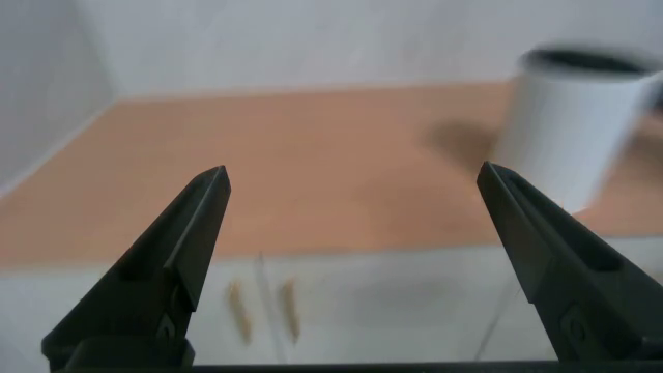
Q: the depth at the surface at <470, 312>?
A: 61.2 centimeters
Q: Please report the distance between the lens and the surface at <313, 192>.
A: 54.9 centimeters
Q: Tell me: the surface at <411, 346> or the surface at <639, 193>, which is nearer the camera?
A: The surface at <639, 193>
